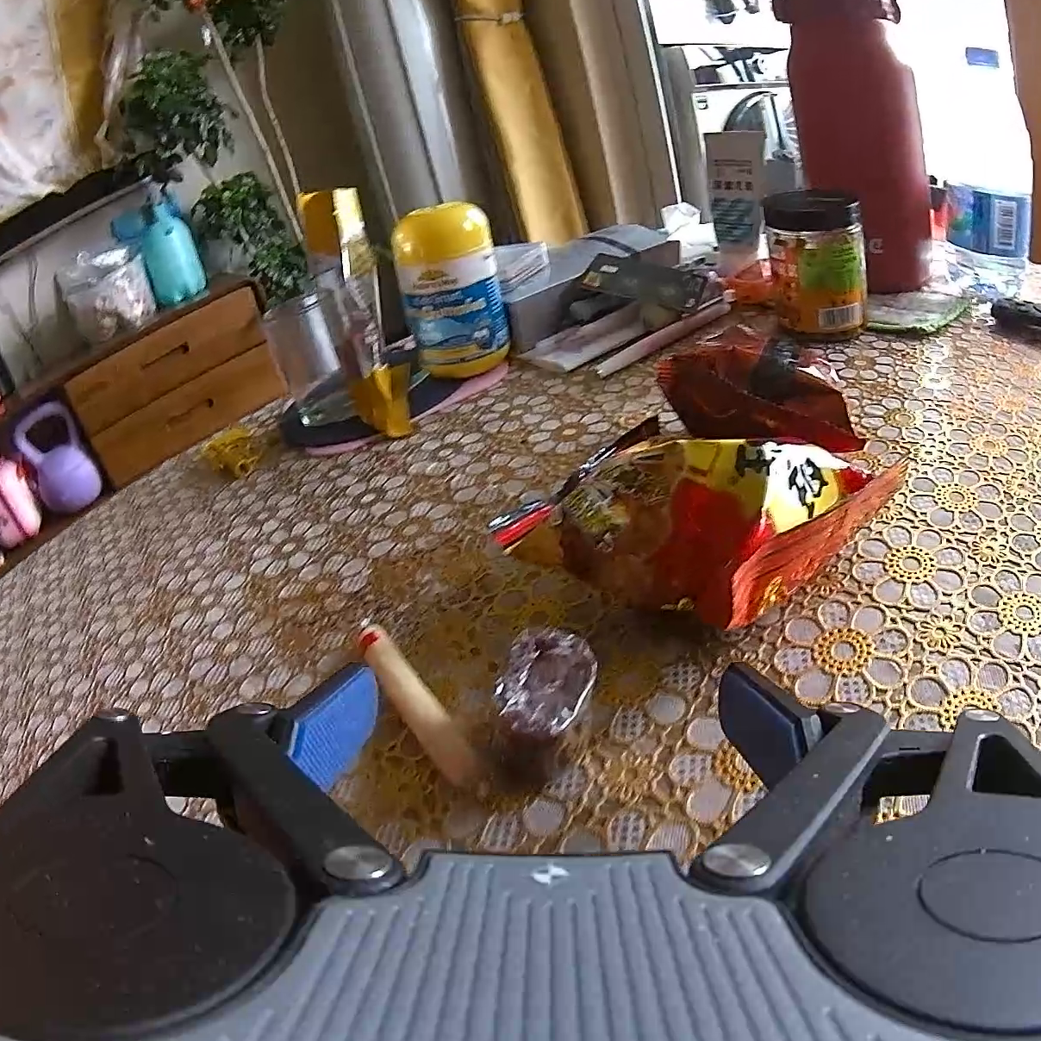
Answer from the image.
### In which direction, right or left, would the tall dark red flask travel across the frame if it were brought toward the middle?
left

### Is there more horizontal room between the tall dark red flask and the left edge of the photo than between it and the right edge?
yes

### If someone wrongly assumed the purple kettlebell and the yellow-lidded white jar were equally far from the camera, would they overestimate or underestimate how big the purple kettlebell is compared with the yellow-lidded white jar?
underestimate

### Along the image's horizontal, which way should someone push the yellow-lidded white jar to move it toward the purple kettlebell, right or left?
left

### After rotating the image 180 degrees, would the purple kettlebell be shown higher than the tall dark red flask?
yes

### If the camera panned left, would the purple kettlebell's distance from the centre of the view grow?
no

